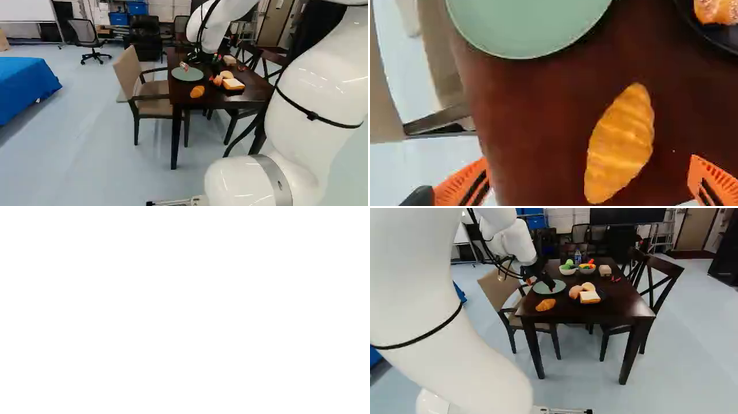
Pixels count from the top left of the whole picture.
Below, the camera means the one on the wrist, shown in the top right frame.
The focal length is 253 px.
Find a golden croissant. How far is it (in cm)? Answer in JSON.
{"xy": [621, 144], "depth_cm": 26.5}
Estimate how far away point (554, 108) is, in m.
0.331
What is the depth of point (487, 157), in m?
0.342
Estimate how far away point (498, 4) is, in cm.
35.5
